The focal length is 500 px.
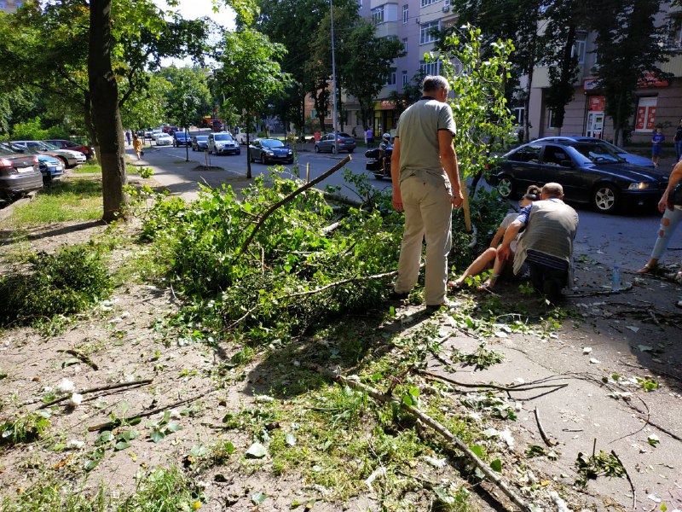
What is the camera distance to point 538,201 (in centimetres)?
550

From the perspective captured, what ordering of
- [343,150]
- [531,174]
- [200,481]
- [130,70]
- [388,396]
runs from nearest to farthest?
[200,481]
[388,396]
[531,174]
[130,70]
[343,150]

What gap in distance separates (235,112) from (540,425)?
1883cm

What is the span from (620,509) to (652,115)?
1359 inches

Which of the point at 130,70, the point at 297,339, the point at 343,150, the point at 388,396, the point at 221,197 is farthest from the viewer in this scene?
the point at 343,150

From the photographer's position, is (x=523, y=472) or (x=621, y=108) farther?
(x=621, y=108)

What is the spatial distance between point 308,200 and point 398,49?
3952 cm

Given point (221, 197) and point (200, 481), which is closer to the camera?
point (200, 481)

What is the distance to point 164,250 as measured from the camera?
7336 millimetres

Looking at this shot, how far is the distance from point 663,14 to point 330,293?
3169 cm

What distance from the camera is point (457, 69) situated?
758cm

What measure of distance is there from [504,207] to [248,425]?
18.3 feet

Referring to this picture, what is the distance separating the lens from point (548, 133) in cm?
3678

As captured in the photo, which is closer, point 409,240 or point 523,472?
point 523,472

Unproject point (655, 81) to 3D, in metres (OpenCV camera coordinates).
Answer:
(17.21, -9.53, 27.59)

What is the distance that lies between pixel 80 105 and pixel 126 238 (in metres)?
17.7

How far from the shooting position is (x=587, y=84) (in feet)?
107

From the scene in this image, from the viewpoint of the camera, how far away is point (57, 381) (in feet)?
13.1

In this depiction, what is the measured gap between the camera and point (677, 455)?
294 cm

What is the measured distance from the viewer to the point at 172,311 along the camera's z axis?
214 inches

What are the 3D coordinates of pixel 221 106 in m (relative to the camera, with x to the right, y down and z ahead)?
(-4.87, -6.08, 20.53)

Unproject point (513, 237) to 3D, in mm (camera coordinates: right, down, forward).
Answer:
(1886, -200, 5516)

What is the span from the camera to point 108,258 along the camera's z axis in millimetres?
7457
